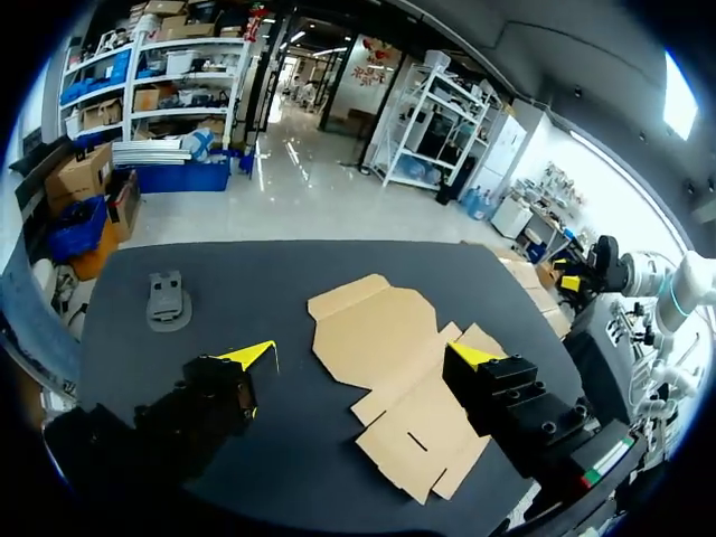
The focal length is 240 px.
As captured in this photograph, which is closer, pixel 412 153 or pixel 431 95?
pixel 431 95

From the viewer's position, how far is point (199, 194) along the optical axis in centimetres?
166.3

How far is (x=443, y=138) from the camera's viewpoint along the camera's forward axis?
281.3cm

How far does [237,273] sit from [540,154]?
5470 mm

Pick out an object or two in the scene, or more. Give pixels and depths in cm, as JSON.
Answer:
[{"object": "flat box", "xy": [386, 337], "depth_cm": 38.2}, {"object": "phone stand", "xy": [169, 300], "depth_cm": 26.3}]

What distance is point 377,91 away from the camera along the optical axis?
290.0 centimetres

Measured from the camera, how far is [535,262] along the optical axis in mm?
3180

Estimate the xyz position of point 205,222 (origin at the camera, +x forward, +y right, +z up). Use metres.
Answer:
(1.460, -1.144, 0.298)

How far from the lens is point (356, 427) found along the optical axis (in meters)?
0.255

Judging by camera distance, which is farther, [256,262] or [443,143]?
[443,143]

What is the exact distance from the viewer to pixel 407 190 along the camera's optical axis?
3253mm

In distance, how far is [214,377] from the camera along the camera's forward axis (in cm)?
6.5

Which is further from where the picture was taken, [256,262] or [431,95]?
[431,95]

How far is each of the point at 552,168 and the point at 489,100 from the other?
6.547 ft

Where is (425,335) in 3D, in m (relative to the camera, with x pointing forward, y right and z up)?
(0.413, 0.122, -0.135)

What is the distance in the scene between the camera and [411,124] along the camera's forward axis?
2535 mm

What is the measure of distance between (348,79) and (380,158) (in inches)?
62.68

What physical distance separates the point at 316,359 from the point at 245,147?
2.423 m
